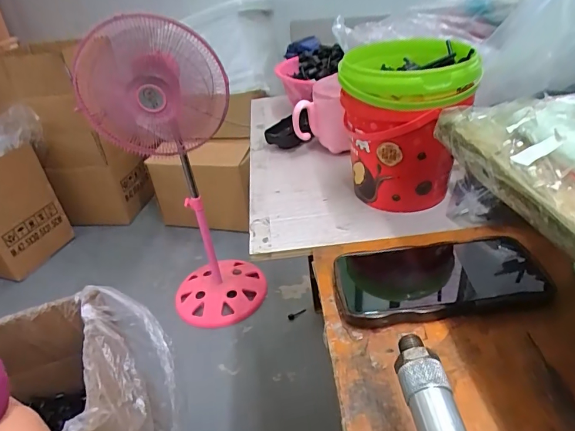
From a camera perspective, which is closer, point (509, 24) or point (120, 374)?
point (509, 24)

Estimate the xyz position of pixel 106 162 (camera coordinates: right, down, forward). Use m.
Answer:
(-0.776, -0.229, 1.763)

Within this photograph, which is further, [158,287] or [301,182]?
[158,287]

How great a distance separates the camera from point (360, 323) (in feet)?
1.061

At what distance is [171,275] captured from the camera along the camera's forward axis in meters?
1.567

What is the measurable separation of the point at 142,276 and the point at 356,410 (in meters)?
1.498

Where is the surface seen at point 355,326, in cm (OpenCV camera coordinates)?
(5.3, 8.8, 32.7)

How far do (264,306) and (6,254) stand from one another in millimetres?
1052

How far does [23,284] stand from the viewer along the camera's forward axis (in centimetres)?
168.0

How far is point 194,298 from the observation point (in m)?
1.370

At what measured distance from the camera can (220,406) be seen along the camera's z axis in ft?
3.654

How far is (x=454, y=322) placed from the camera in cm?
31.8

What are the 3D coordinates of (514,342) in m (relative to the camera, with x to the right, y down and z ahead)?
(0.163, 0.091, 0.297)

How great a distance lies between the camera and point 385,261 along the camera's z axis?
50.9cm

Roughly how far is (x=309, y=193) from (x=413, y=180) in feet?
0.424

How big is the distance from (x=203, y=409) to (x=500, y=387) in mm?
1005

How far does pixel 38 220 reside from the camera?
1.662 meters

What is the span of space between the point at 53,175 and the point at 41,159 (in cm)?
8.4

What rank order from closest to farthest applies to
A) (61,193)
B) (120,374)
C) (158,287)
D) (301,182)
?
(301,182)
(120,374)
(158,287)
(61,193)

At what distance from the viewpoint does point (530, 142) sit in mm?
243

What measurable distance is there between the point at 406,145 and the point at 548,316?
0.188 metres

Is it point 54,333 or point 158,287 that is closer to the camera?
point 54,333

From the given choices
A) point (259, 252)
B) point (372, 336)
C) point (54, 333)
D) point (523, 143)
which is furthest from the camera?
point (54, 333)
